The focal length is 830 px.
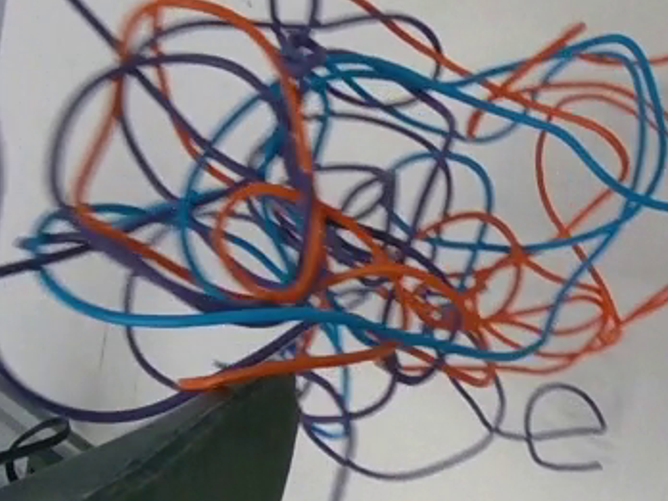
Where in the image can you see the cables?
[346,240]

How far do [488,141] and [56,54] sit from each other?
378 millimetres

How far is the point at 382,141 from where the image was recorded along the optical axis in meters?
0.38

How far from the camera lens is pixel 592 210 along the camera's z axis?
29.3 cm

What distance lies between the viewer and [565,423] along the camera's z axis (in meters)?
0.30

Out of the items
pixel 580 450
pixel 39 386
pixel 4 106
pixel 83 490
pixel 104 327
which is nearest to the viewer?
pixel 83 490

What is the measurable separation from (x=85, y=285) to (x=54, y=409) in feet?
0.26

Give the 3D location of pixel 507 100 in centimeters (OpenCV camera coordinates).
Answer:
(6.8, -6.0, 32.5)

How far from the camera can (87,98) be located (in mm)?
571

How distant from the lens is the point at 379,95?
1.248 feet

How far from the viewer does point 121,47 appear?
0.52m

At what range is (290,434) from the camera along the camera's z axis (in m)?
0.15

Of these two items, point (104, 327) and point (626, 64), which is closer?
point (626, 64)

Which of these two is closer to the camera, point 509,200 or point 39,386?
point 509,200

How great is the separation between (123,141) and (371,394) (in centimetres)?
25.4

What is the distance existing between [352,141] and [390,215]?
44 millimetres

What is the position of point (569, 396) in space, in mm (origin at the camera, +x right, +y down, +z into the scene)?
(86, 54, 296)

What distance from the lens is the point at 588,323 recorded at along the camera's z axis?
29.2cm
